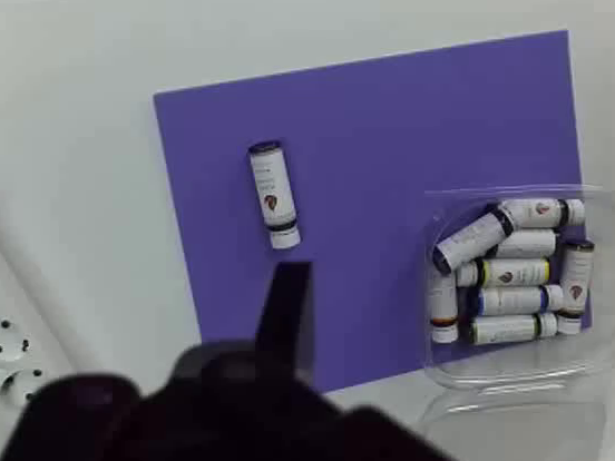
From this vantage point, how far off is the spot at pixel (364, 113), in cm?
61.8 centimeters
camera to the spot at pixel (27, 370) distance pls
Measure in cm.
59.6 centimeters
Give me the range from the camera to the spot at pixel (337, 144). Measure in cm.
61.9 centimeters
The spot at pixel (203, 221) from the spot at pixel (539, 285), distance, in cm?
27.3 centimeters
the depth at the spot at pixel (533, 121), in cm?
64.2 centimeters
